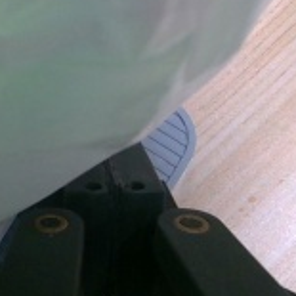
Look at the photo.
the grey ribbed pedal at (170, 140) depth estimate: 12.3 cm
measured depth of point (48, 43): 13.0 cm
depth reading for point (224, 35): 12.8 cm
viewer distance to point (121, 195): 8.1 cm
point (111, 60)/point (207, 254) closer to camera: Point (207, 254)
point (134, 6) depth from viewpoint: 13.3 cm
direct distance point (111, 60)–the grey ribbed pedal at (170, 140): 3.1 cm
